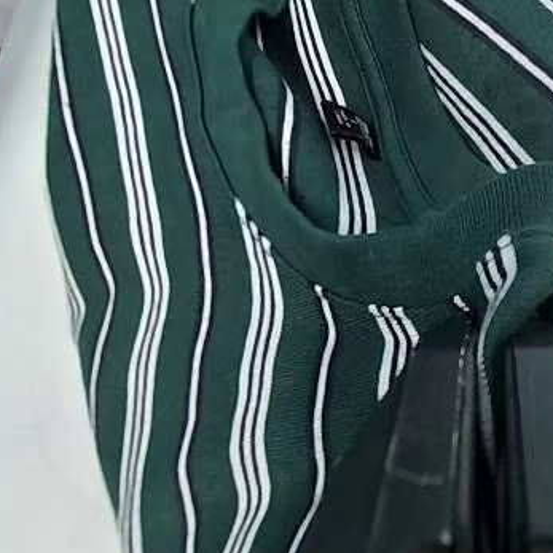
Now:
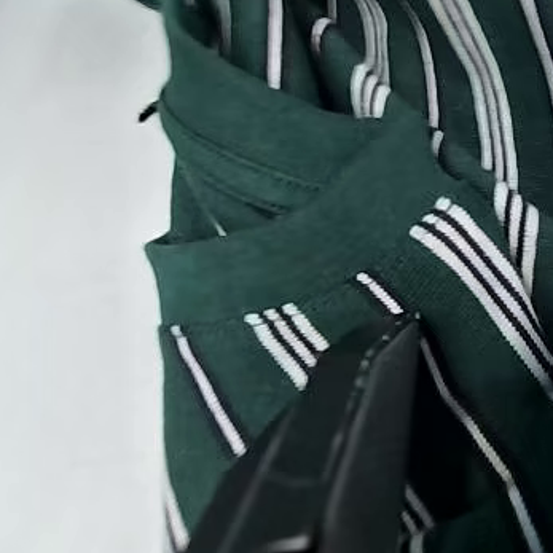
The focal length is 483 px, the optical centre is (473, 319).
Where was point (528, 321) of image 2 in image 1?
moved
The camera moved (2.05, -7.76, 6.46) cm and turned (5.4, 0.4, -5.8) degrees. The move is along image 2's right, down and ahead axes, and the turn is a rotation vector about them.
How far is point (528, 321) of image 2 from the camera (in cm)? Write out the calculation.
Same point in image 1: it moved, so can't triangulate
Estimated depth ≈ 9.3 cm
